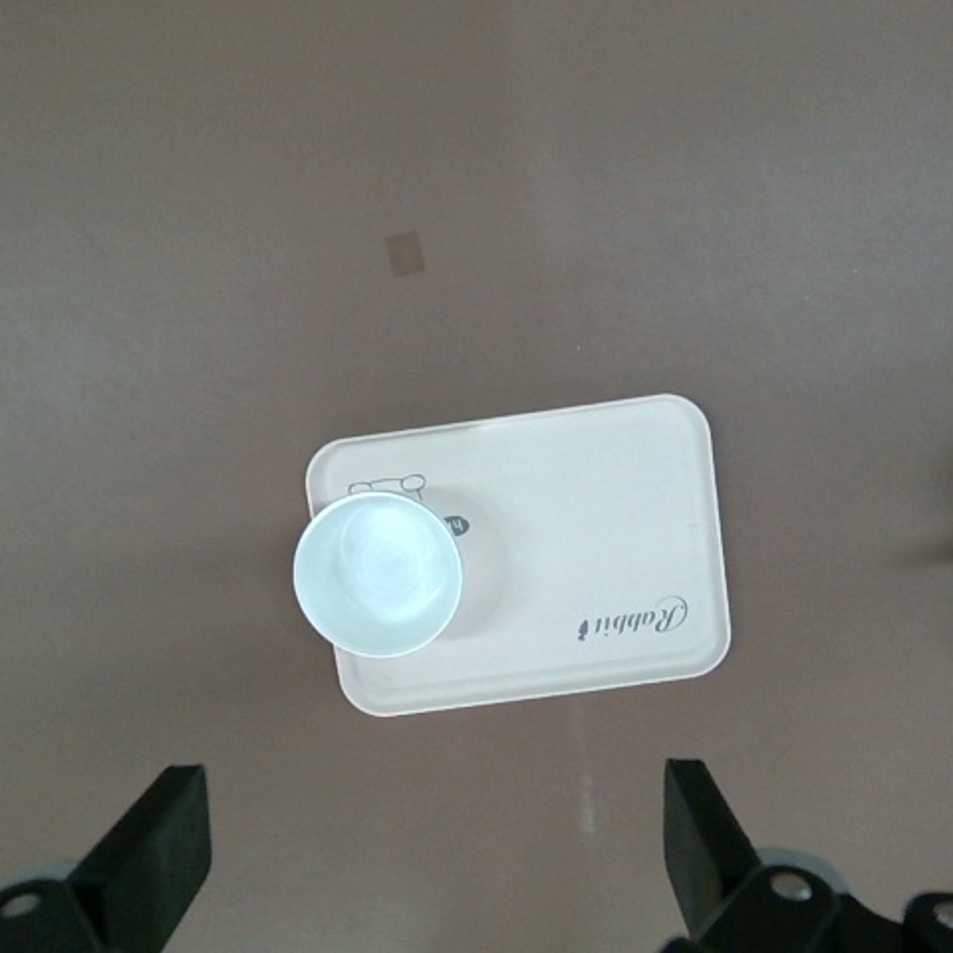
Query: The tray near [612, 507] — depth (meters)?
Result: 0.585m
Query: Follow the gripper's pointing line: does it get within 0.044m of the tray near [612, 507]?
Result: No
